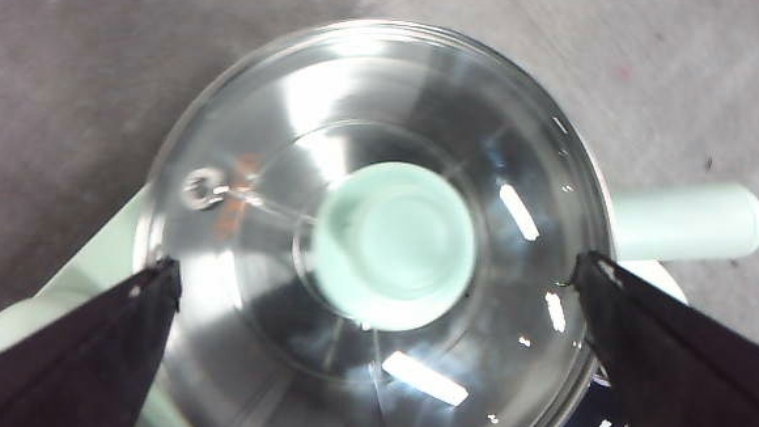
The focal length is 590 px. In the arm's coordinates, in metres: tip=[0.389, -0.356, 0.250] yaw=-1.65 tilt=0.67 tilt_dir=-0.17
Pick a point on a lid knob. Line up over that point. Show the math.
Lid knob: pixel (393, 245)
Going straight down, the gripper lands at: (375, 282)
Offset right in the picture: about 0.004 m
Offset up in the picture: about 0.008 m
Picture right, in the arm's axes = (cos(yaw), sin(yaw)) = (cos(-1.65), sin(-1.65)) = (-0.079, -0.997)
Picture up, in the arm's axes = (-sin(yaw), cos(yaw)) = (0.997, -0.079)
Move = offset right * picture right + offset up * picture up = 0.004 * (-0.079, -0.997) + 0.008 * (0.997, -0.079) = (0.008, -0.005) m
Goal = tip + move = (0.389, -0.356) + (0.008, -0.005) = (0.397, -0.361) m
Distance to move = sqrt(0.008^2 + (-0.005)^2) = 0.009 m
Lined up already (within 0.02 m)? 0.009 < 0.02, so yes
